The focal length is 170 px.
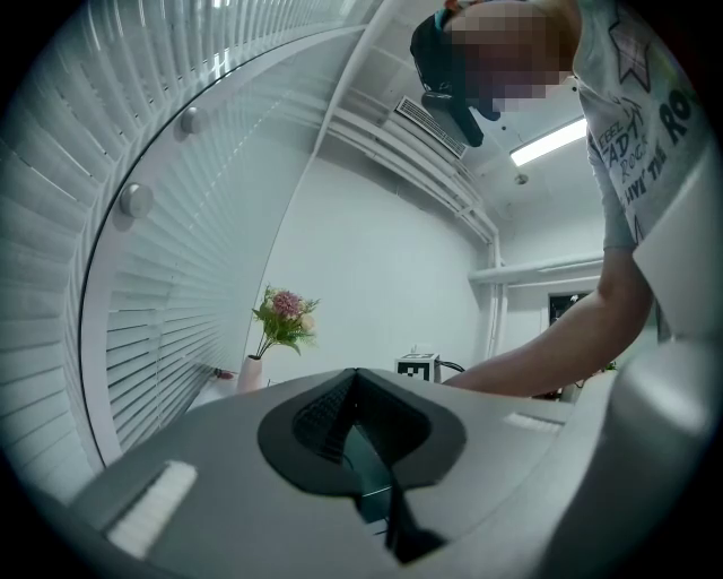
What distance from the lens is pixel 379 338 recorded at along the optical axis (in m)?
1.712

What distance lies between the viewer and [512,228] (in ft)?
7.291

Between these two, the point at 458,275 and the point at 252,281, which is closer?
the point at 252,281

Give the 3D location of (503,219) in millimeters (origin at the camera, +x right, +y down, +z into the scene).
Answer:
(2517, -1183, 2354)

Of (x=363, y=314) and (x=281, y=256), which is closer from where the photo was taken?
(x=281, y=256)

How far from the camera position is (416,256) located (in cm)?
201.0

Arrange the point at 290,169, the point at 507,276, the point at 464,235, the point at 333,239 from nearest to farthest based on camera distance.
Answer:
the point at 290,169, the point at 333,239, the point at 507,276, the point at 464,235

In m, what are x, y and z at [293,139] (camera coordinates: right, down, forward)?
(-0.293, -0.654, 0.586)

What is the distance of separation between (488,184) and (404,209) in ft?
4.979

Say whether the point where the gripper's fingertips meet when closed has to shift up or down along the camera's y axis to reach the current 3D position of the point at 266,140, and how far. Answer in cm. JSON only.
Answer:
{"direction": "up", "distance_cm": 47.1}

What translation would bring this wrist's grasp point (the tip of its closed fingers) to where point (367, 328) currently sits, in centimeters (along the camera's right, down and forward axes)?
(7.3, 35.4, 154.8)

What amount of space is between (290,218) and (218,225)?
3.709 ft

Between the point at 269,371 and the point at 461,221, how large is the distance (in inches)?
133.27

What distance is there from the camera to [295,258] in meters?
1.366

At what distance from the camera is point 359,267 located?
5.418 feet

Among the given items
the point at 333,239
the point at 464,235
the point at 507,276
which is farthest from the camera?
the point at 464,235

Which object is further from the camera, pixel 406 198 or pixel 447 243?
pixel 447 243

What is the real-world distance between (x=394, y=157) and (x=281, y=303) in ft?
6.233

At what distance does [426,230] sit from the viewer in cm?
213.4

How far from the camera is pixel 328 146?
1.589m

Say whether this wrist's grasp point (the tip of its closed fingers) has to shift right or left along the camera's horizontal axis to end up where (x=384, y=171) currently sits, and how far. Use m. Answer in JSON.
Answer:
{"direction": "right", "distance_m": 0.313}

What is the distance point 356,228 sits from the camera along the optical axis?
1661mm

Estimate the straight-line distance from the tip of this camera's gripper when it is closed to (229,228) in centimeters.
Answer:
50.6

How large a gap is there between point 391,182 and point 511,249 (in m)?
2.189

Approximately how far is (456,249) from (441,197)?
89.0 cm

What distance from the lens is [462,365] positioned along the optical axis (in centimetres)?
235.6

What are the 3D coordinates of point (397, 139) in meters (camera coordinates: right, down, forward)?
(0.366, -1.439, 1.335)
